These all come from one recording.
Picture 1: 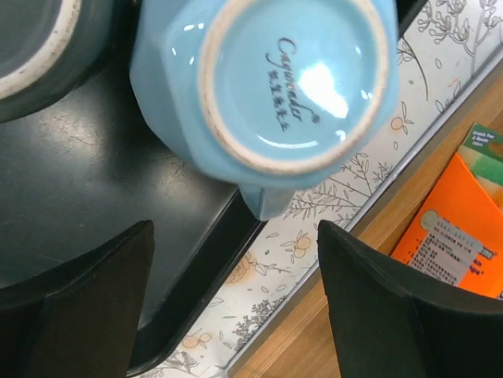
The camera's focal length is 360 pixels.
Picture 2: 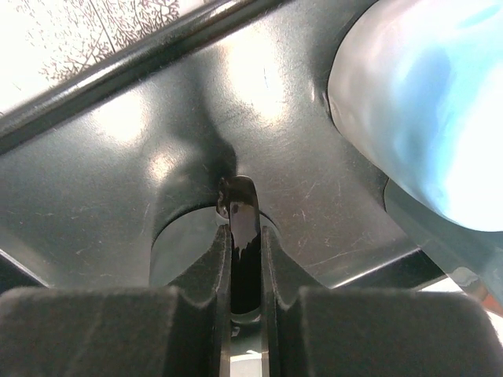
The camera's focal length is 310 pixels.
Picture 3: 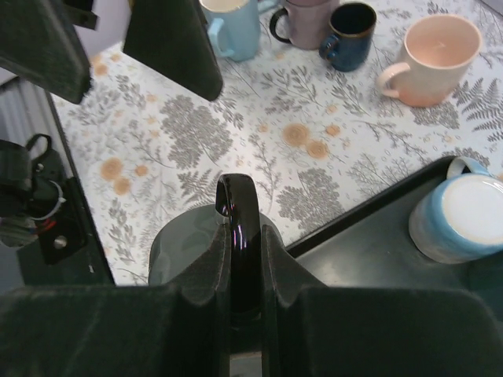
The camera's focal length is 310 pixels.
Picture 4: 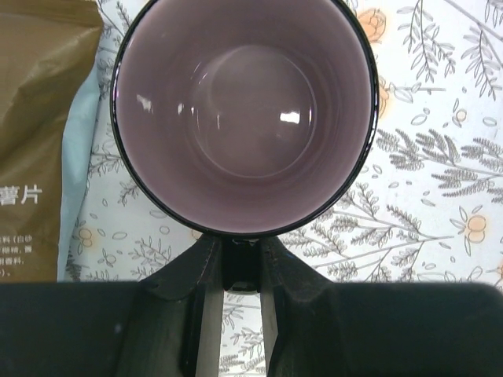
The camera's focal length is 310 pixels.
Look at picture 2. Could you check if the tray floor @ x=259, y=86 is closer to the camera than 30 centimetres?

Yes.

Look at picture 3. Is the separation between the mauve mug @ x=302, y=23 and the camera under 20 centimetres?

No.

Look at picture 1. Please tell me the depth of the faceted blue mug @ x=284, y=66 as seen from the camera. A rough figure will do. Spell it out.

Eight centimetres.

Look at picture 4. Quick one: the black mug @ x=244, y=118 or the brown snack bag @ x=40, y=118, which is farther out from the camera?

The brown snack bag.

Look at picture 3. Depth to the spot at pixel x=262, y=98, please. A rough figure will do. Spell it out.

Fifty centimetres.

